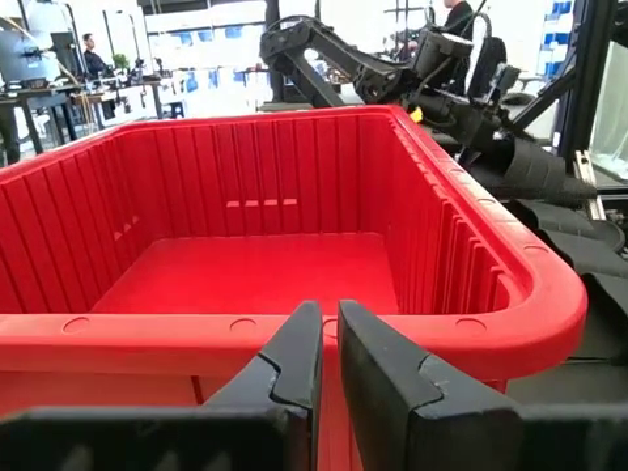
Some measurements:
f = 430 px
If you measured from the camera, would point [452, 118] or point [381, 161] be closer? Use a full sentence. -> Of point [452, 118] and point [381, 161], the camera is closer to point [381, 161].
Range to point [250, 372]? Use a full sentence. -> From the viewpoint of this photo, point [250, 372] is 6.7 centimetres away.
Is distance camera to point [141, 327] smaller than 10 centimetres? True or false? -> False
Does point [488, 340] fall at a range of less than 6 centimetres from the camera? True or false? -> False
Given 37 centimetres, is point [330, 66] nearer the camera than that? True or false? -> False
